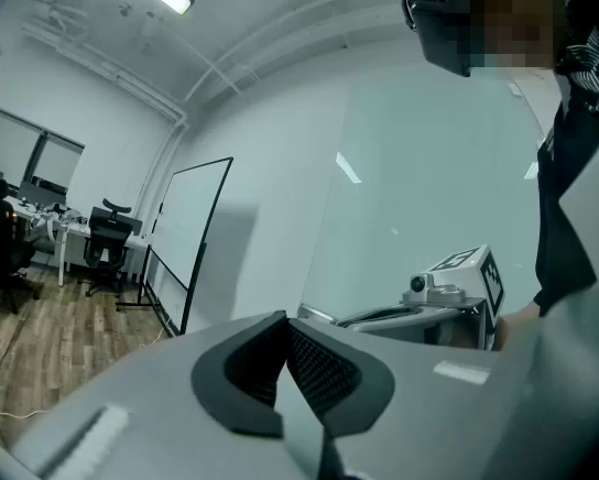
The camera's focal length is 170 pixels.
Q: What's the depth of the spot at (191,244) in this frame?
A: 935 mm
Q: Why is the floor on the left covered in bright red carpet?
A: It isn't; it's brown and wood-look.
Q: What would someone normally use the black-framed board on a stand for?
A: It is normally used for writing or drawing things for people to see.
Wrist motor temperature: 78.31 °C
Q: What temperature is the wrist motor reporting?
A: 78.31 °C
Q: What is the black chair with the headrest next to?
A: A white desk
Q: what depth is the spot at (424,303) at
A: 160 mm
